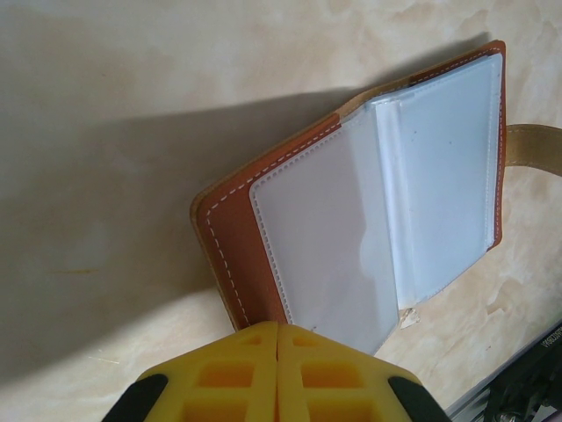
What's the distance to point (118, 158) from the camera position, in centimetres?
Approx. 8.5 centimetres.
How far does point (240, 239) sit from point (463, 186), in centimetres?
Approx. 11.2 centimetres.
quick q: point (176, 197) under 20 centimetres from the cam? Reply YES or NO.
YES.
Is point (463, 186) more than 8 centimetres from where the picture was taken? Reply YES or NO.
YES.
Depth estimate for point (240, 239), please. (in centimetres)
Approx. 8.8 centimetres.
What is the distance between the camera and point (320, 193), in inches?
Approx. 4.2 inches.
